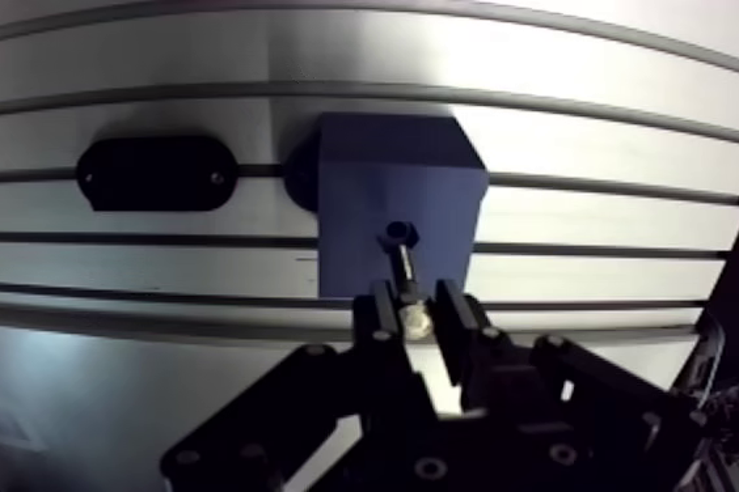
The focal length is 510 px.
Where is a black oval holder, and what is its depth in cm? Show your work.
Location: (143, 173)
Endpoints: (157, 136), (157, 211)
Apparent size = 211 − 136 = 75 px
Real size ≈ 4.4 cm
Distance = focal length × real size / apparent size = 510 × 4.4 / 75 = 29.9 cm
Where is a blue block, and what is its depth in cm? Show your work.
Location: (402, 173)
Endpoints: (319, 205), (478, 205)
Apparent size = 478 − 319 = 159 px
Real size ≈ 7.3 cm
Distance = focal length × real size / apparent size = 510 × 7.3 / 159 = 23.4 cm
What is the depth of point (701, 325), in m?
0.353
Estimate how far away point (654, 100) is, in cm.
25.1
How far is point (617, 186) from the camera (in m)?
0.293
